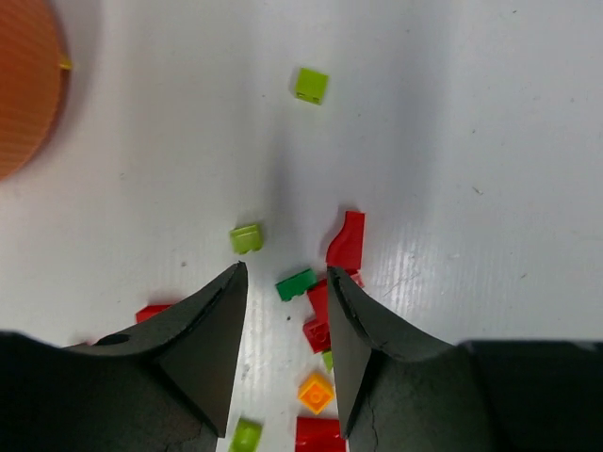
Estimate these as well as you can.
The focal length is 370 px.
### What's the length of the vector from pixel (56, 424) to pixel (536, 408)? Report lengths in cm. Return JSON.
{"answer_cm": 5.0}

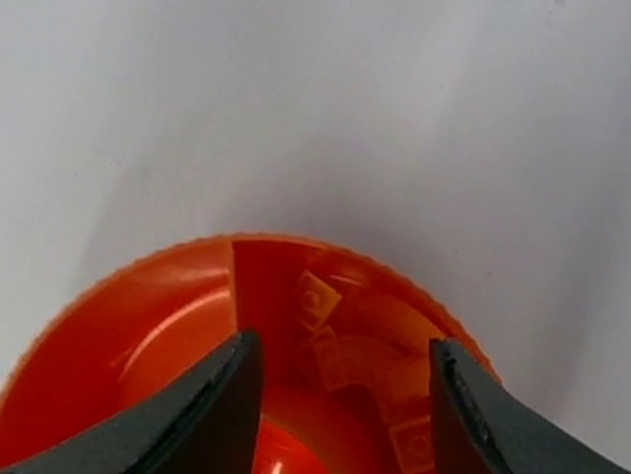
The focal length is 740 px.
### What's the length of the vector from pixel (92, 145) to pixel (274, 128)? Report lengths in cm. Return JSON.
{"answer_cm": 7.6}

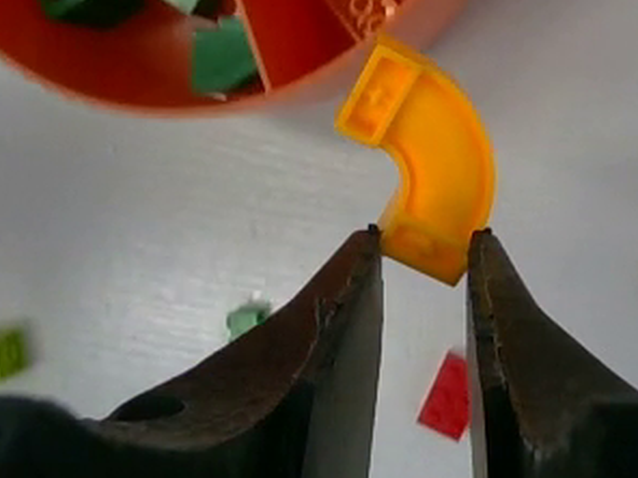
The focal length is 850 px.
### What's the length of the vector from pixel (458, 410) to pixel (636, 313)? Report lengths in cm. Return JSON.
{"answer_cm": 6.7}

